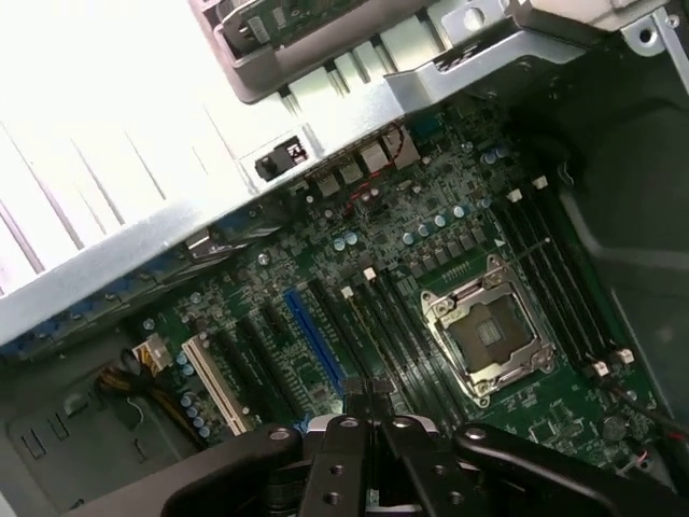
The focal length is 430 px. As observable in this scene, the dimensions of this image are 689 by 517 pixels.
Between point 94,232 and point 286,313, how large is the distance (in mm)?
166

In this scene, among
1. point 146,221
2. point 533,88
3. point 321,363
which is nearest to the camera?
point 146,221

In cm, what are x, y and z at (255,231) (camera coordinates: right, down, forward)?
(-4.7, -1.7, 22.5)

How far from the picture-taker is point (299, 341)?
12.74 inches

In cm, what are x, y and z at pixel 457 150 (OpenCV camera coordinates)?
(8.4, -8.4, 31.1)

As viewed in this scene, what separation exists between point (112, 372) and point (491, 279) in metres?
0.263

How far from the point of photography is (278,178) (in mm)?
165

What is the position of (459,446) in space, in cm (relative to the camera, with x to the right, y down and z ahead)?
(2.7, 4.3, 10.0)

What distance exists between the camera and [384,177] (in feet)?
1.026

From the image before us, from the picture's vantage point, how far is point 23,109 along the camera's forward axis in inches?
12.67

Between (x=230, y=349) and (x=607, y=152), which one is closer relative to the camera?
(x=607, y=152)

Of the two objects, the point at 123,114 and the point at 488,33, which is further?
the point at 123,114

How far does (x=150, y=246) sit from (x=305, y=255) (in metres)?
0.159

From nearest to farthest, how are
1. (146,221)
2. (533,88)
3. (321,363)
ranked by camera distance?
1. (146,221)
2. (533,88)
3. (321,363)

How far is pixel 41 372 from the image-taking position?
231mm

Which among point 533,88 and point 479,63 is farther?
point 533,88

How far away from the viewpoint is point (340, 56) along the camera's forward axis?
1.064 feet

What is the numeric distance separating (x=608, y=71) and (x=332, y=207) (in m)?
0.183

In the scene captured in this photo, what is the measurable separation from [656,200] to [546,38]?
0.386 ft

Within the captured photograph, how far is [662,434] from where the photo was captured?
0.332 meters

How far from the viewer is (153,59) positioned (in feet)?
1.054

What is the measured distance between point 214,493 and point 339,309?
0.239 m

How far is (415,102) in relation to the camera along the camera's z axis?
0.168 metres
